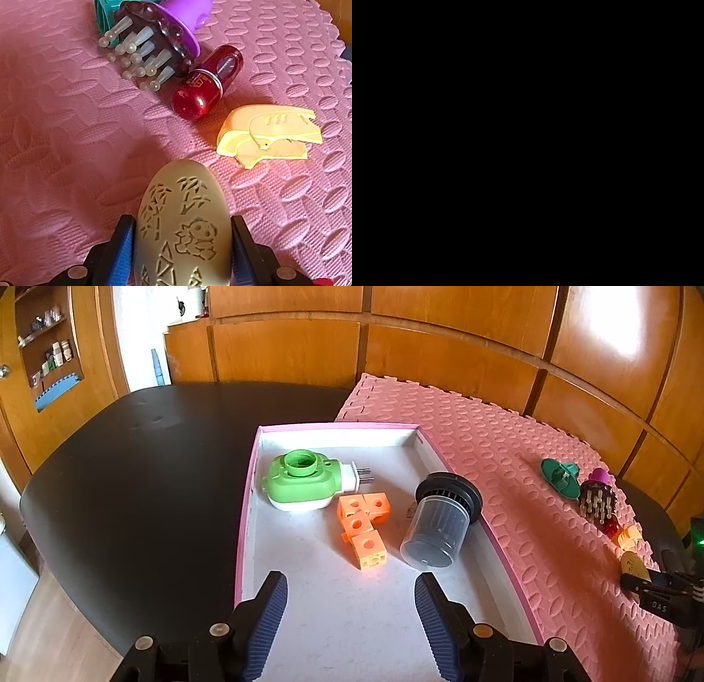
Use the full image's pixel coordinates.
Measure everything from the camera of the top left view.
| depth of the purple plastic cap at (x=189, y=12) | 16.0 centimeters |
| depth of the point at (x=327, y=166) | 16.5 centimeters |
| depth of the red glossy bottle at (x=209, y=86) | 15.7 centimeters |
| depth of the point at (x=40, y=149) | 14.8 centimeters |
